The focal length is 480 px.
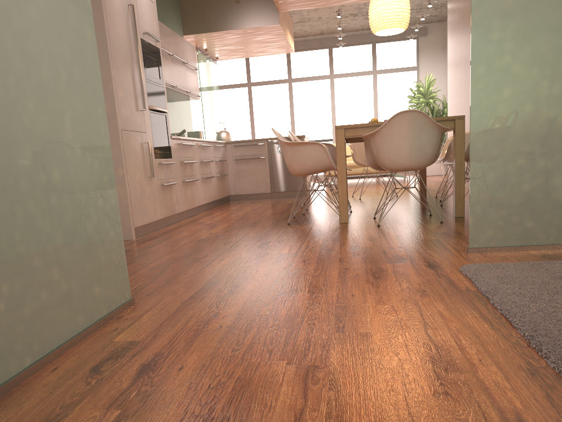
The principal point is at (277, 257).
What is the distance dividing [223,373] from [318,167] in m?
3.12

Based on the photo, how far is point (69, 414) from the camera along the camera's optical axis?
46.7 inches

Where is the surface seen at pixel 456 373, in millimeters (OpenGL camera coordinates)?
(462, -297, -1251)

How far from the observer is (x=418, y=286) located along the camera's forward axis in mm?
2069

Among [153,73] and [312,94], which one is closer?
[153,73]

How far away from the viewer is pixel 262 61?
1187cm

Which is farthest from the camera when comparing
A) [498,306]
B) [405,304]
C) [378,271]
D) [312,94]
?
[312,94]

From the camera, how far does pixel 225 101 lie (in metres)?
12.2

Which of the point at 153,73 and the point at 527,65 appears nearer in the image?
the point at 527,65

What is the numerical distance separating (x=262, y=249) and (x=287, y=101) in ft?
31.4

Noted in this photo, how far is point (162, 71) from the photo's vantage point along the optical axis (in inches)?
193

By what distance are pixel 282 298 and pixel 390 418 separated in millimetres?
1028

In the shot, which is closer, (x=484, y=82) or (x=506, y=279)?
(x=506, y=279)

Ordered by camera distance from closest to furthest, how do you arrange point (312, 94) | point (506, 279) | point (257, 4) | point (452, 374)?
point (452, 374)
point (506, 279)
point (257, 4)
point (312, 94)

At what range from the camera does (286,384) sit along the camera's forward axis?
4.13ft

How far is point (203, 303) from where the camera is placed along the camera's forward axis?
205 centimetres

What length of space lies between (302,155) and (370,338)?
289cm

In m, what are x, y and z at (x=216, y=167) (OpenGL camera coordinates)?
(-0.85, 1.26, -6.75)

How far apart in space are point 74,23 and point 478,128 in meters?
1.94

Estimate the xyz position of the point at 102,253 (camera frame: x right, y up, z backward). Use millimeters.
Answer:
(-681, 18, -1883)

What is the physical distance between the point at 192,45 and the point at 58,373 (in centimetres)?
652

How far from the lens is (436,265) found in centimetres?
243

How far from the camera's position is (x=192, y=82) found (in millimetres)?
6895
